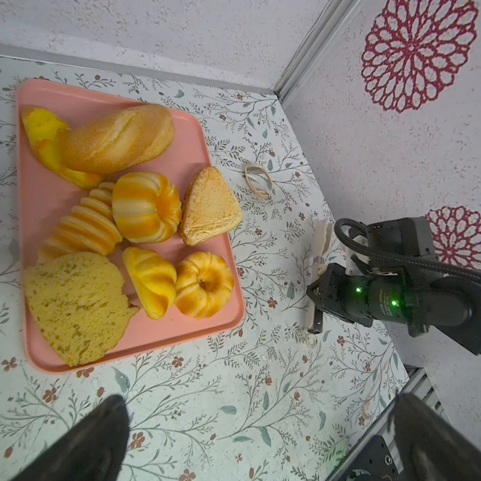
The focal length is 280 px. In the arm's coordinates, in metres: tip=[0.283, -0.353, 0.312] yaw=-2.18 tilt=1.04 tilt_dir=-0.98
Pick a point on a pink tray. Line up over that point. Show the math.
Pink tray: at (49, 194)
Spot straight below the gripper: (121, 407)
Gap right in the image ≈ -0.133 m
Gap up in the image ≈ 0.228 m
Image right, in the arm's axes = (cos(yaw), sin(yaw)) = (cos(-2.18), sin(-2.18)) = (-0.572, -0.820)
Image up, in the arm's axes = (-sin(yaw), cos(yaw)) = (0.820, -0.572)
Move = gap right * image right + gap up * image up = -0.133 * (-0.572, -0.820) + 0.228 * (0.820, -0.572) = (0.263, -0.021) m
Target = tip + move = (0.283, -0.353) + (0.263, -0.021) = (0.546, -0.374) m
Length of the move = sqrt(0.263^2 + (-0.021)^2) = 0.264 m
Lined up before the move (within 0.02 m)? 0.264 >= 0.02, so no
